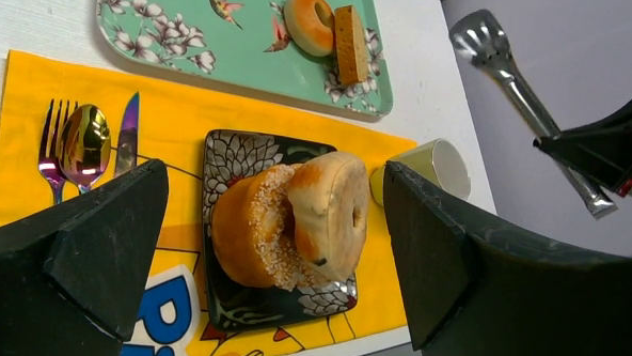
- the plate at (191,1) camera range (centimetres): 49.3
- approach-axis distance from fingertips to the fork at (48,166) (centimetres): 10.4
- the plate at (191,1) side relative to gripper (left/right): left
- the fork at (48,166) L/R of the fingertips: left
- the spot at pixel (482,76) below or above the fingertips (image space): above
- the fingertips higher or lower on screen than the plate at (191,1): lower
